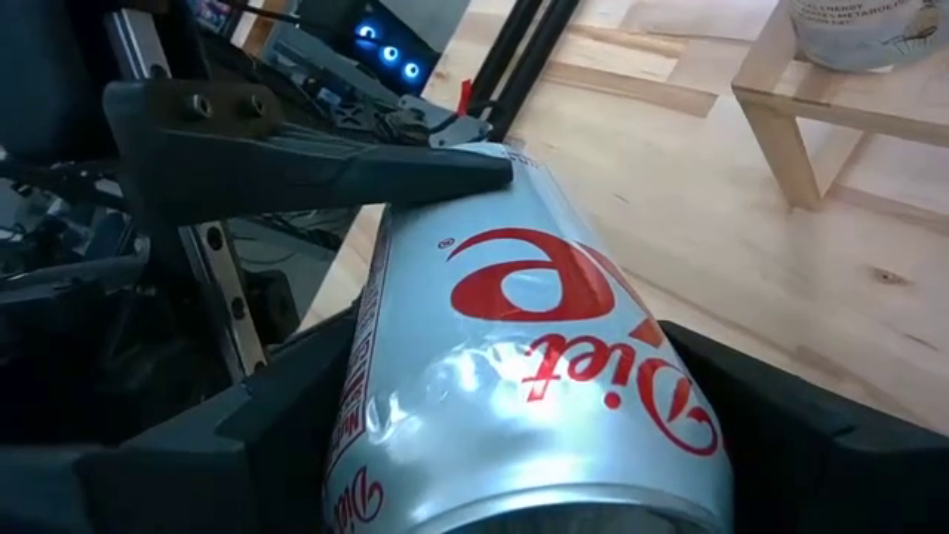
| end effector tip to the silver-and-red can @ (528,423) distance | 5 cm |
